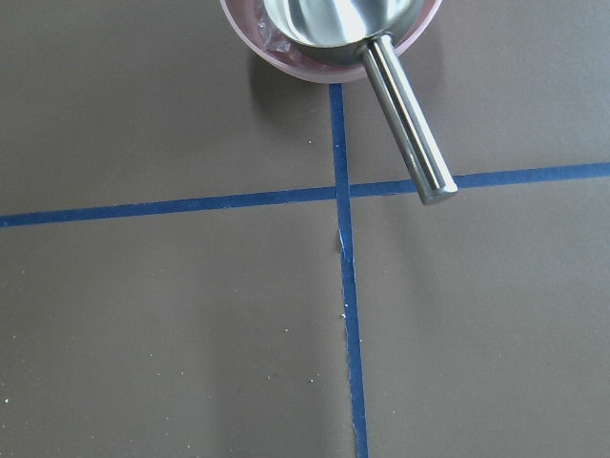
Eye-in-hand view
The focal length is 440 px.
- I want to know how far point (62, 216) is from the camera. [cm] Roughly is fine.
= 37
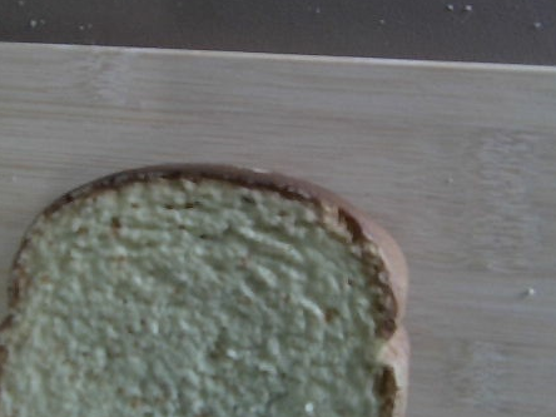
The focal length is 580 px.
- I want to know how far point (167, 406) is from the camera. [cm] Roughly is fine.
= 15
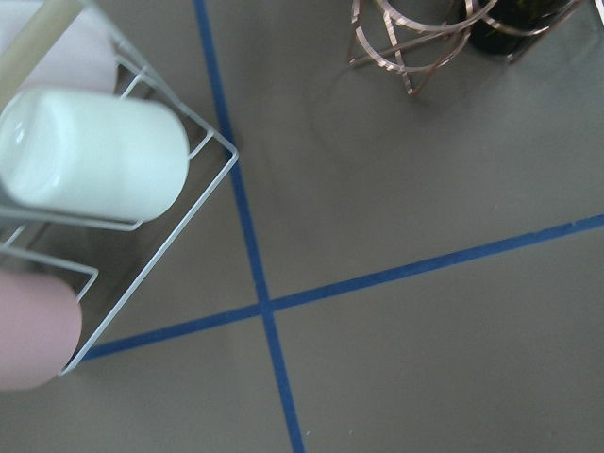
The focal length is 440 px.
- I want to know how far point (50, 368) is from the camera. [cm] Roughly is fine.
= 29
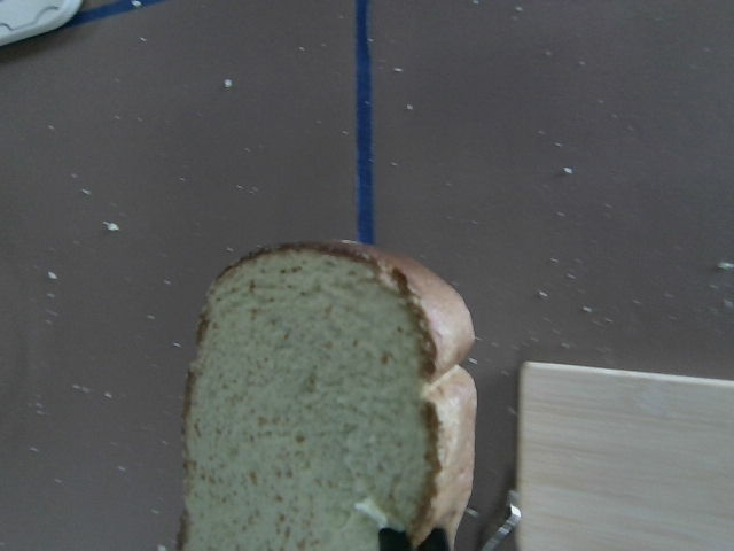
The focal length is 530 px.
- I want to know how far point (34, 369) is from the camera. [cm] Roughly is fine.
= 39
